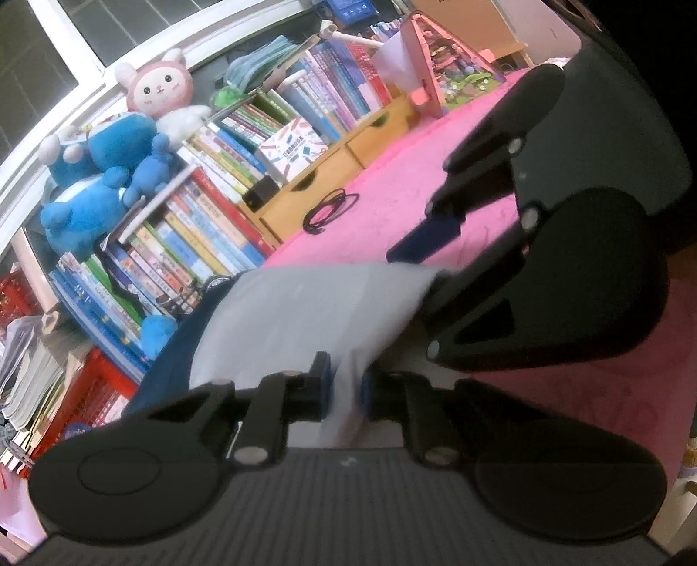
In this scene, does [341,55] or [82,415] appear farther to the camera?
[341,55]

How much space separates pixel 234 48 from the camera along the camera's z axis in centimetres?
65.0

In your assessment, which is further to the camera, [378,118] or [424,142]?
[378,118]

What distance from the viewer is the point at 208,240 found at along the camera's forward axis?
0.563 m

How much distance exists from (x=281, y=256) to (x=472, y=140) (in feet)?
1.499

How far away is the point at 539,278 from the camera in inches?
3.17

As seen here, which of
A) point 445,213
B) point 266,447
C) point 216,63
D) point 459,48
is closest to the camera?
point 266,447

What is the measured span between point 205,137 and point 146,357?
43.1cm

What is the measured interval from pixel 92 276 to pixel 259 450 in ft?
1.816

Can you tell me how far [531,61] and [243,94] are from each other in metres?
0.649

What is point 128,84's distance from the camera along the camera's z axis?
0.506 metres

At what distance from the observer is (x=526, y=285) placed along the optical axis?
0.084 meters

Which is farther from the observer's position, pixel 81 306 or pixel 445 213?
pixel 81 306

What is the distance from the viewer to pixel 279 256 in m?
0.574

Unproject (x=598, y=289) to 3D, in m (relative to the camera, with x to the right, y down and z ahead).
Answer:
(0.060, 0.002, 0.061)

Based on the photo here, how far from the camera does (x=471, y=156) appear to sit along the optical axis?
142 mm

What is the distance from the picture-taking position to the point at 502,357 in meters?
0.084

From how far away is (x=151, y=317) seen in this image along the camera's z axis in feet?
1.510

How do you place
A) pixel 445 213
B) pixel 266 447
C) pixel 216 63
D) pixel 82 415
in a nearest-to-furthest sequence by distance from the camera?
pixel 266 447, pixel 445 213, pixel 82 415, pixel 216 63

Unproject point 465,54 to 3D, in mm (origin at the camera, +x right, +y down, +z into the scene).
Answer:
(239, -465, 513)

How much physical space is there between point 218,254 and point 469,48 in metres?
0.647

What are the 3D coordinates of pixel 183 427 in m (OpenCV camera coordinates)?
(-0.039, 0.034, 0.064)

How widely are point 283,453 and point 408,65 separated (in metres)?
0.769
